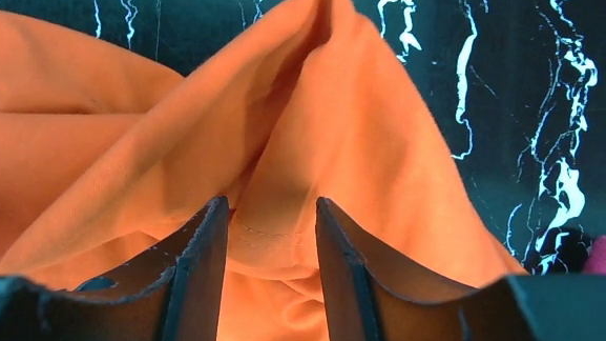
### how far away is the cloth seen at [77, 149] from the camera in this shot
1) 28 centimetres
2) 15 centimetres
2

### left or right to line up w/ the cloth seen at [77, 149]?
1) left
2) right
1

